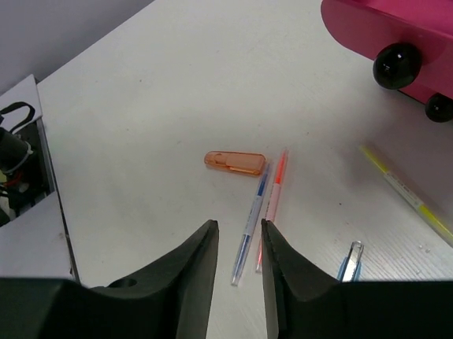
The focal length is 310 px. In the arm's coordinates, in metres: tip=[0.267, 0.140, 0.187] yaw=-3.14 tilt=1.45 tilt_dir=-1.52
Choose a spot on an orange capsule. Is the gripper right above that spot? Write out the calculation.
Orange capsule: at (235, 162)
Where the gripper would land: (302, 303)
Gap right in the image ~ -0.069 m
Gap up in the image ~ 0.169 m
Image right, in the arm's axes = (cos(yaw), sin(yaw)) = (cos(-3.14), sin(-3.14)) = (-1.000, -0.002)
Image up, in the arm's axes = (-sin(yaw), cos(yaw)) = (0.002, -1.000)
Move = gap right * image right + gap up * image up = -0.069 * (-1.000, -0.002) + 0.169 * (0.002, -1.000) = (0.069, -0.169) m
Target = tip + move = (0.267, 0.140) + (0.069, -0.169) = (0.336, -0.029) m
Distance to move = sqrt(0.069**2 + (-0.169)**2) = 0.183 m
Lined up (within 0.02 m)? 0.183 >= 0.02, so no
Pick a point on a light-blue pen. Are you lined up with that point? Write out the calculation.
Light-blue pen: at (352, 261)
Where the gripper would land: (302, 303)
Gap right in the image ~ 0.050 m
Gap up in the image ~ 0.035 m
Image right, in the arm's axes = (cos(yaw), sin(yaw)) = (cos(-3.14), sin(-3.14)) = (-1.000, -0.002)
Image up, in the arm's axes = (-sin(yaw), cos(yaw)) = (0.002, -1.000)
Move = gap right * image right + gap up * image up = 0.050 * (-1.000, -0.002) + 0.035 * (0.002, -1.000) = (-0.050, -0.035) m
Target = tip + move = (0.267, 0.140) + (-0.050, -0.035) = (0.217, 0.105) m
Distance to move = sqrt((-0.050)**2 + (-0.035)**2) = 0.061 m
Lined up (within 0.02 m)? 0.061 >= 0.02, so no
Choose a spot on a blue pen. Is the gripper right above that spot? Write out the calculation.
Blue pen: at (252, 222)
Where the gripper would land: (302, 303)
Gap right in the image ~ -0.049 m
Gap up in the image ~ 0.089 m
Image right, in the arm's axes = (cos(yaw), sin(yaw)) = (cos(-3.14), sin(-3.14)) = (-1.000, -0.002)
Image up, in the arm's axes = (-sin(yaw), cos(yaw)) = (0.002, -1.000)
Move = gap right * image right + gap up * image up = -0.049 * (-1.000, -0.002) + 0.089 * (0.002, -1.000) = (0.049, -0.089) m
Target = tip + move = (0.267, 0.140) + (0.049, -0.089) = (0.316, 0.051) m
Distance to move = sqrt(0.049**2 + (-0.089)**2) = 0.102 m
Lined up (within 0.02 m)? 0.102 >= 0.02, so no
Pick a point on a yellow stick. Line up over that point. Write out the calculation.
Yellow stick: at (414, 201)
Where the gripper would land: (302, 303)
Gap right in the image ~ 0.117 m
Gap up in the image ~ 0.088 m
Image right, in the arm's axes = (cos(yaw), sin(yaw)) = (cos(-3.14), sin(-3.14)) = (-1.000, -0.002)
Image up, in the arm's axes = (-sin(yaw), cos(yaw)) = (0.002, -1.000)
Move = gap right * image right + gap up * image up = 0.117 * (-1.000, -0.002) + 0.088 * (0.002, -1.000) = (-0.117, -0.088) m
Target = tip + move = (0.267, 0.140) + (-0.117, -0.088) = (0.150, 0.052) m
Distance to move = sqrt((-0.117)**2 + (-0.088)**2) = 0.146 m
Lined up already (within 0.02 m)? 0.146 >= 0.02, so no
